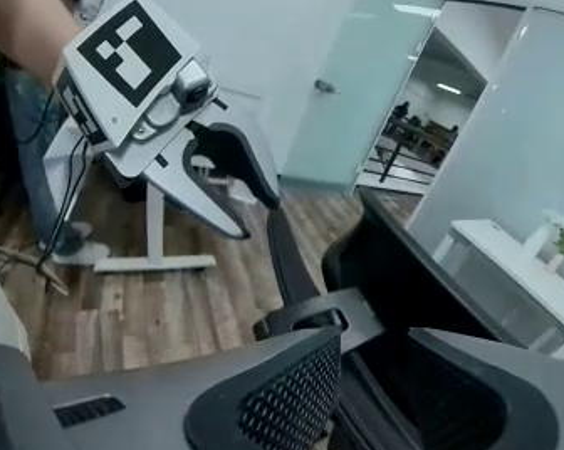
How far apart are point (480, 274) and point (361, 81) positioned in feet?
5.866

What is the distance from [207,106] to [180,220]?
1.478 meters

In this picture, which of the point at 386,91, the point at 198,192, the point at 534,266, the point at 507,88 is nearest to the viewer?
the point at 198,192

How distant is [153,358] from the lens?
3.112 ft

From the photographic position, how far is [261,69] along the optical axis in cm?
163.2

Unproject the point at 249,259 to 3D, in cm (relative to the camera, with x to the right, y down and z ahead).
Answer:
(-18.6, 19.3, 149.0)

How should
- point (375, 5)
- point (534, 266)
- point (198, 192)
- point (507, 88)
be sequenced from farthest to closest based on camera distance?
1. point (375, 5)
2. point (507, 88)
3. point (534, 266)
4. point (198, 192)

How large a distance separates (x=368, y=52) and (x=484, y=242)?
169.9 centimetres

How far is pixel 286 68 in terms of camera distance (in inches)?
65.26

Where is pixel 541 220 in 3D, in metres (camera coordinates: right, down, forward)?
(1.488, 0.015, 0.977)

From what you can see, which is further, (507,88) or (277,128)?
(277,128)

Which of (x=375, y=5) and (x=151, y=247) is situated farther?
(x=375, y=5)

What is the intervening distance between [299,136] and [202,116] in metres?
1.963

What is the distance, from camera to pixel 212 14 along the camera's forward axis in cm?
133.5

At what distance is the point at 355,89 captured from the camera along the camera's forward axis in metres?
1.869

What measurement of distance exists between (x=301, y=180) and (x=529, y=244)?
6.235 feet

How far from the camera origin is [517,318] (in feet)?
3.638

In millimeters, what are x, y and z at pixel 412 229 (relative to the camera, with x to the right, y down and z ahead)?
(1043, 50, 1876)

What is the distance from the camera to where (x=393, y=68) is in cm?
179.2

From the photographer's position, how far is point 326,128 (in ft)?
6.769

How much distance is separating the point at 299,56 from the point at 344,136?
832 millimetres

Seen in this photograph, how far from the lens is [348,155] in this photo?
232.5 cm
